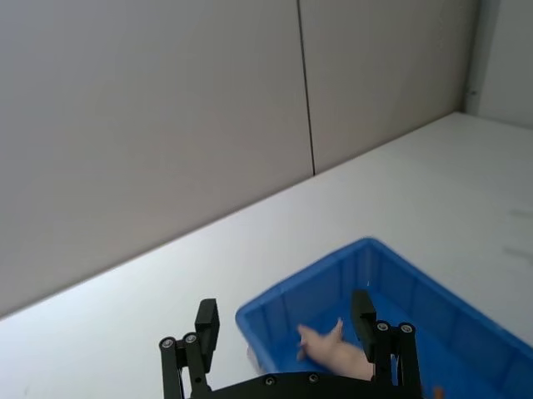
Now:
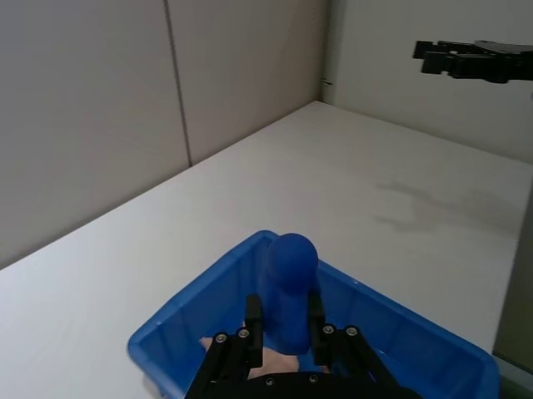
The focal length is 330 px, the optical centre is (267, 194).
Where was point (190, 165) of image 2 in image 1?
[313, 174]
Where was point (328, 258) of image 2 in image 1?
[443, 277]
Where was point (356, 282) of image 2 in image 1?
[461, 301]
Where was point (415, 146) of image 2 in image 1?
out of view
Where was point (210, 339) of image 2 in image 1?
[306, 327]
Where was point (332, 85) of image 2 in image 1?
[477, 94]
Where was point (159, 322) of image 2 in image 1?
[262, 302]
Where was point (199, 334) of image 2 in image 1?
[298, 320]
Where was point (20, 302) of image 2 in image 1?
[172, 270]
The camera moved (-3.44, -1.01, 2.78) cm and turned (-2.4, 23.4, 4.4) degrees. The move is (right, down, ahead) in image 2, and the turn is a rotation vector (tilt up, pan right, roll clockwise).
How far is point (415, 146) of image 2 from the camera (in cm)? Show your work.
Match in image 1: out of view, so can't triangulate
Depth: about 67.3 cm
